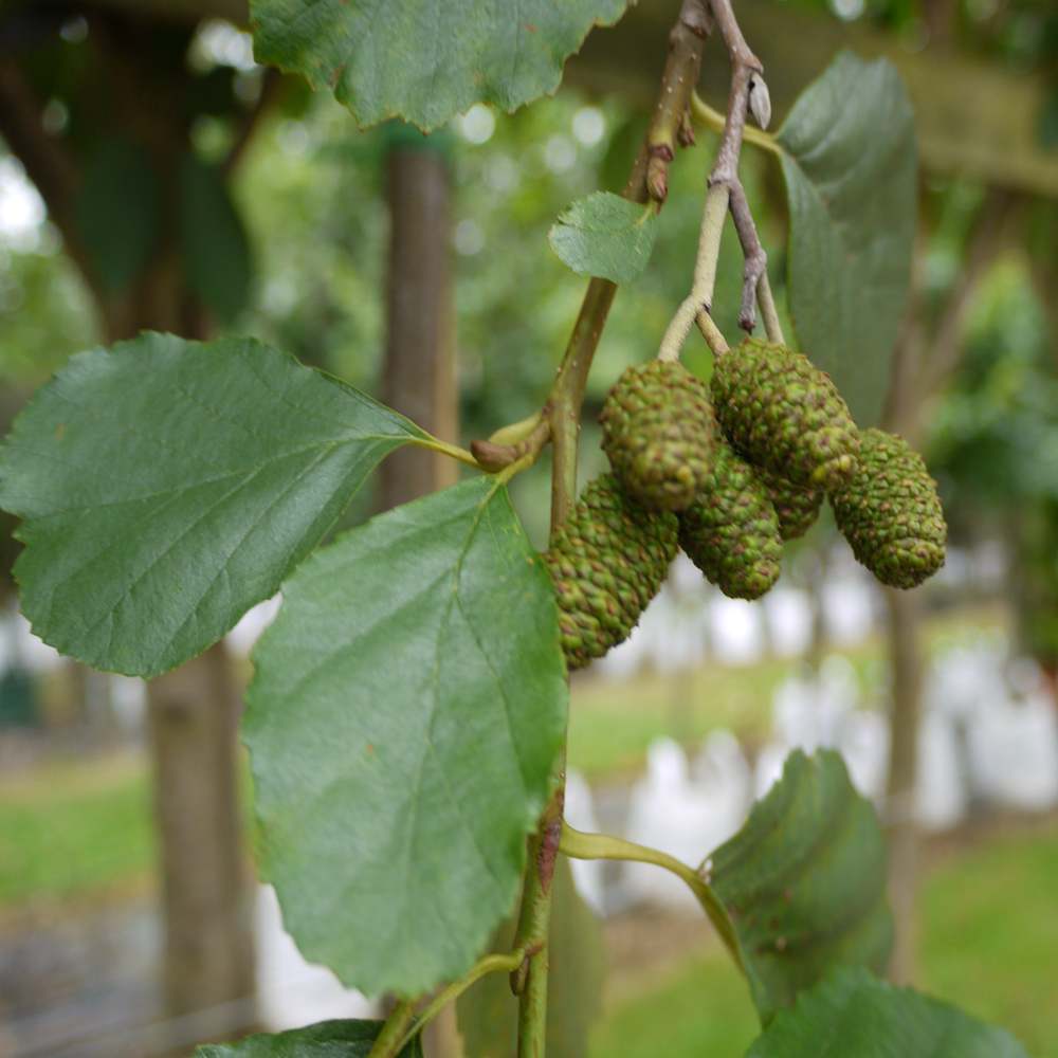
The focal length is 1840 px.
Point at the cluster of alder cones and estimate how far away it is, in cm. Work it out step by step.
Position in the image: (732, 491)
Edge pixels: (554, 539), (913, 450)
Size in pixels = √((913 - 554)² + (539 - 450)²) = 370 px
Physical size ≈ 4.8 cm
Distance = focal length · physical size / size in pixels = 1840 · 4.8 / 370 = 23.9 cm
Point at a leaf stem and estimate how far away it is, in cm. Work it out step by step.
Position in the image: (656, 858)
Edge pixels: (563, 822), (736, 941)
Size in pixels = √((736 - 563)² + (941 - 822)²) = 210 px
Physical size ≈ 3.0 cm
Distance = focal length · physical size / size in pixels = 1840 · 3.0 / 210 = 26.3 cm
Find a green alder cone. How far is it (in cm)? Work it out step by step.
Position in the image: (607, 567)
Edge pixels: (578, 667), (626, 495)
Size in pixels = √((626 - 578)² + (667 - 495)²) = 179 px
Physical size ≈ 2.3 cm
Distance = focal length · physical size / size in pixels = 1840 · 2.3 / 179 = 23.6 cm
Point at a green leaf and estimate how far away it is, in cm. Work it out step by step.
Position in the image: (408, 735)
Edge pixels: (370, 993), (447, 490)
Size in pixels = √((447 - 370)² + (993 - 490)²) = 509 px
Physical size ≈ 5.9 cm
Distance = focal length · physical size / size in pixels = 1840 · 5.9 / 509 = 21.3 cm
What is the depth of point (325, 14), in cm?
25.4
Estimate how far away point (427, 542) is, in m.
0.231
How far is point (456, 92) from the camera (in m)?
0.253
